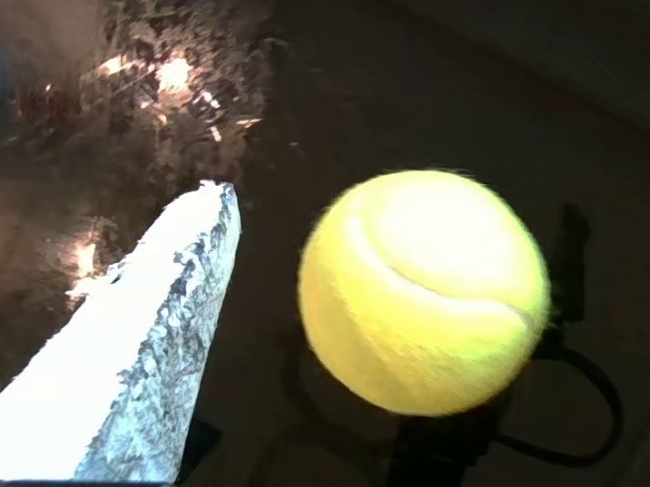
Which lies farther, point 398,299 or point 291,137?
point 291,137

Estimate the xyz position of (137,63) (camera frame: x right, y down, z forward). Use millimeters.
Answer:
(-66, -64, 217)

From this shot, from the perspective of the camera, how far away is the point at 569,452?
0.609 feet

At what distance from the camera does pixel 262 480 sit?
20.6 cm

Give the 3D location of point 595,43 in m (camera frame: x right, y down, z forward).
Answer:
(0.091, -0.068, 0.185)

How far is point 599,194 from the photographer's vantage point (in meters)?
0.185

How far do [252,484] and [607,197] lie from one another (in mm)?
156

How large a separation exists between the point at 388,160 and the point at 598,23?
0.085 meters

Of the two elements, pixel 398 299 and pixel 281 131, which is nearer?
pixel 398 299

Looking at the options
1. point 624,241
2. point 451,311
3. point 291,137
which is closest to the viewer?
point 451,311

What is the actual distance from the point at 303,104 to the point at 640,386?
0.490 feet

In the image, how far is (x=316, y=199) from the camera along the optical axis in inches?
8.01

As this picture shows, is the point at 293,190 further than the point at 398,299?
Yes

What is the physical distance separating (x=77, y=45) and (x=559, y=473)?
0.225 metres

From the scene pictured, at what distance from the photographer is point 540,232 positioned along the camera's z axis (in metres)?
0.188

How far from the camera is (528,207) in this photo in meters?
0.189

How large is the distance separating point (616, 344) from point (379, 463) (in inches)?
3.54

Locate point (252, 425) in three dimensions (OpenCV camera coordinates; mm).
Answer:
(-24, 63, 207)

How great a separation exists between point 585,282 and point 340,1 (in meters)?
0.128

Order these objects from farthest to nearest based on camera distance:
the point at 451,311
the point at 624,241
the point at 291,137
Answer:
the point at 291,137, the point at 624,241, the point at 451,311

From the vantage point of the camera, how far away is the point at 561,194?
187 millimetres

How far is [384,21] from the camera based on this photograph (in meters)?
0.200

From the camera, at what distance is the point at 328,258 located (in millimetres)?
145
